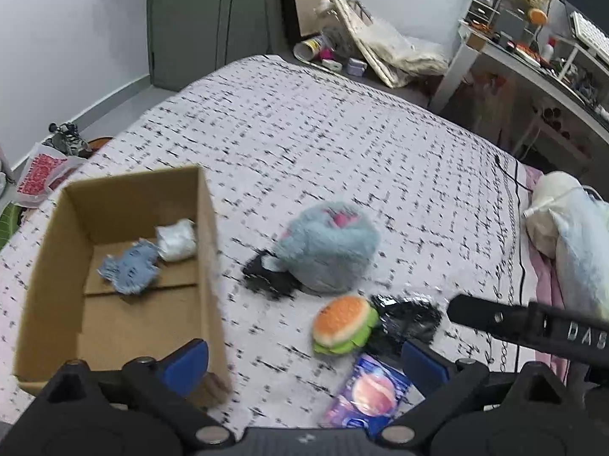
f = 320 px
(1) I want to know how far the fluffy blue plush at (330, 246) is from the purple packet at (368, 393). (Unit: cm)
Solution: 13
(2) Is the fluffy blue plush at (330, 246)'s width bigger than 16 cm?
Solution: no
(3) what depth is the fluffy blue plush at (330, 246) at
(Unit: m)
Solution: 0.28
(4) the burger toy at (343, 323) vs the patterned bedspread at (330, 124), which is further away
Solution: patterned bedspread
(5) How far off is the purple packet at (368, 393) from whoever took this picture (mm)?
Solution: 237
